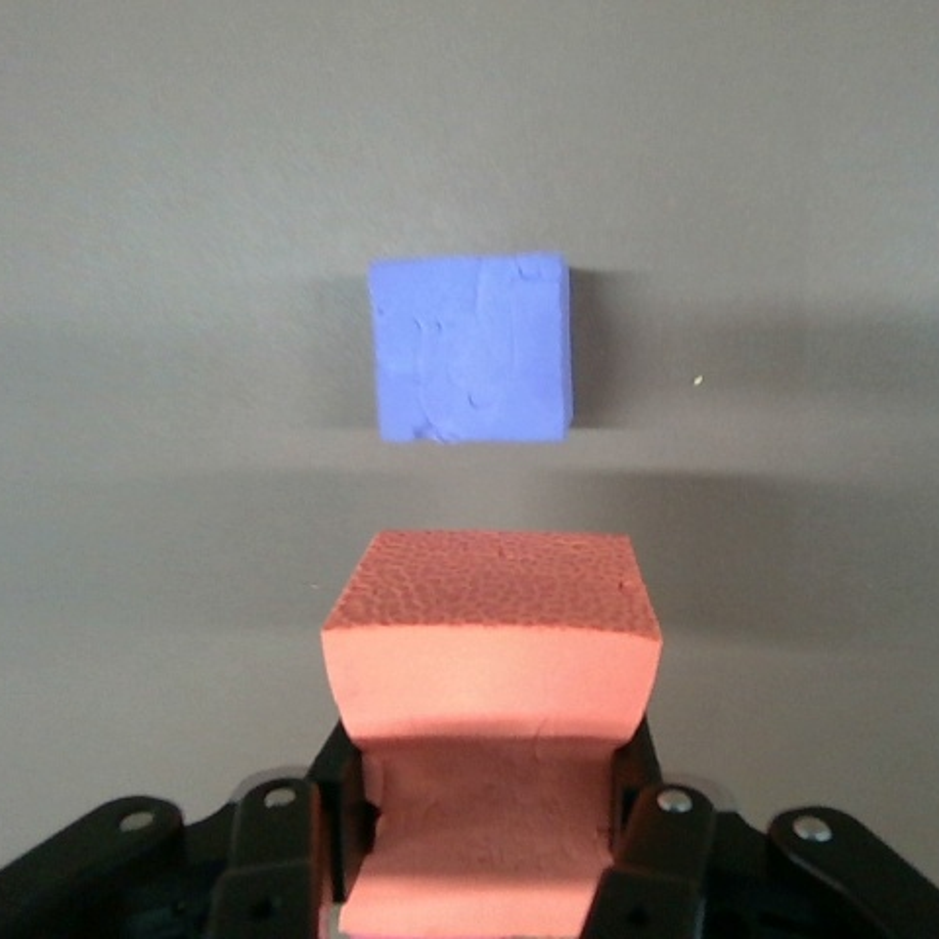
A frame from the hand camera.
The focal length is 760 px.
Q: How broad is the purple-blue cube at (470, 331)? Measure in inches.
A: 2.4 in
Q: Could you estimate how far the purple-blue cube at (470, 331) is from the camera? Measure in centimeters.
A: 23.8 cm
